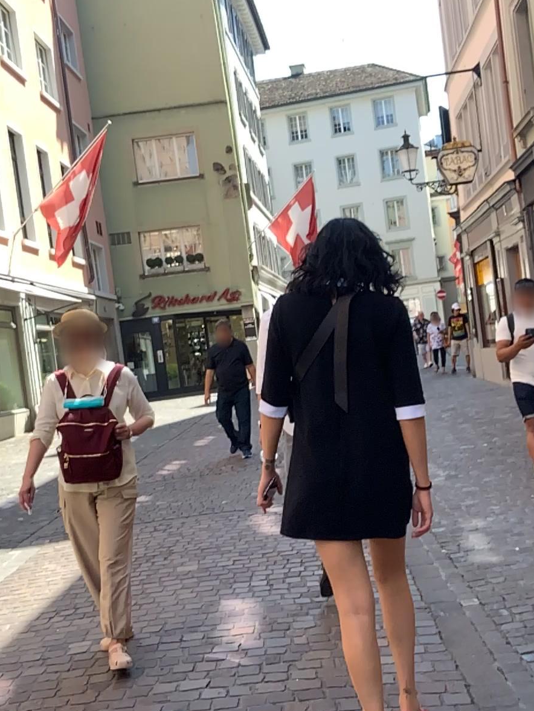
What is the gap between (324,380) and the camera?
2872mm

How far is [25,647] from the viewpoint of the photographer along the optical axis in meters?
4.55

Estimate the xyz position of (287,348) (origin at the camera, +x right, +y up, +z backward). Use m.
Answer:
(0.07, 0.02, -3.02)

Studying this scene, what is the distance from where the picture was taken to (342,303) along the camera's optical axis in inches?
113

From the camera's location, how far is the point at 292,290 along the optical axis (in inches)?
118

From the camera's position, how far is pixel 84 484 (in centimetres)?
424

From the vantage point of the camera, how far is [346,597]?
9.56 feet

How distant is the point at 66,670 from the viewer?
13.6 ft

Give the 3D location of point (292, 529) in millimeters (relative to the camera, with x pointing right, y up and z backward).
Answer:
(76, -521, -2889)

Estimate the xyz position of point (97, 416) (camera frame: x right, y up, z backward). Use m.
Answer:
(-0.74, -0.27, -4.24)

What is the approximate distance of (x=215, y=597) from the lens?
498cm

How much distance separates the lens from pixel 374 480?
9.36 ft
